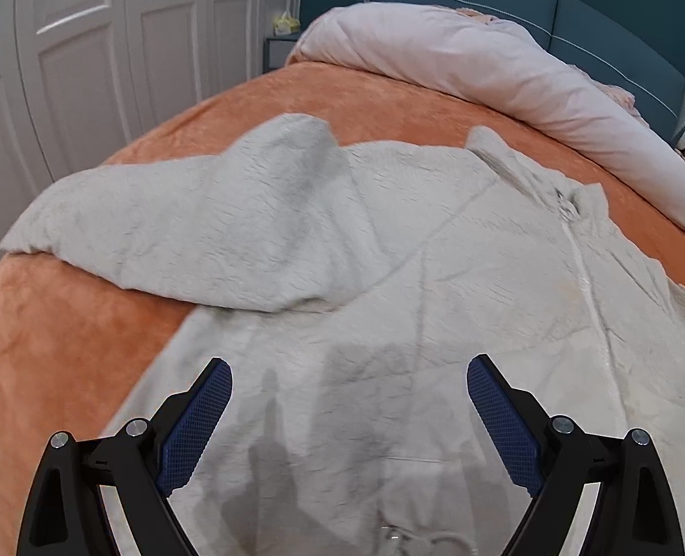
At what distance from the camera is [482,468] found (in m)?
0.114

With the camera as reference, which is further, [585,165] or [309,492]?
[585,165]

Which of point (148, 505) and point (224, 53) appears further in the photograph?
point (224, 53)

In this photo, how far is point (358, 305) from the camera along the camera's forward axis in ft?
0.607

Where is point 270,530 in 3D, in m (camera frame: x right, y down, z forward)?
(-0.031, 0.107, 0.098)

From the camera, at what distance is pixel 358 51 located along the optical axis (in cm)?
62.6

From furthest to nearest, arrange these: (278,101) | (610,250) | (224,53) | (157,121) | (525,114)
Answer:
(224,53) > (157,121) > (525,114) > (278,101) > (610,250)

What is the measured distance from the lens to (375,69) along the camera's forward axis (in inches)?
25.54

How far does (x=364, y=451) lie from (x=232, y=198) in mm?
177

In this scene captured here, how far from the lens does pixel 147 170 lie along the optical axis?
0.272 m

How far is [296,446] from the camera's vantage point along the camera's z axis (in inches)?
5.00

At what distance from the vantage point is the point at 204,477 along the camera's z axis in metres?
0.112

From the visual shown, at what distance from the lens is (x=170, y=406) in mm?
77

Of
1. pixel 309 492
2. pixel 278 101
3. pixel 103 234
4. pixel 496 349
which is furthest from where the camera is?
pixel 278 101

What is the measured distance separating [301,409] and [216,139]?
13.79 inches

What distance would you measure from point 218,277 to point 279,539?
148mm

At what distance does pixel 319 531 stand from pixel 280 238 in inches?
6.45

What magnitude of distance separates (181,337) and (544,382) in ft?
0.708

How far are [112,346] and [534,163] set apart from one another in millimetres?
469

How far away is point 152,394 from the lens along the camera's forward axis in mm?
137

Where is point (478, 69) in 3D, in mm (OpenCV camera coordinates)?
(305, -473, 547)

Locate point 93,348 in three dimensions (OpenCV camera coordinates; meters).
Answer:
(-0.171, 0.048, 0.161)

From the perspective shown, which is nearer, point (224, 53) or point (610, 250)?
point (610, 250)
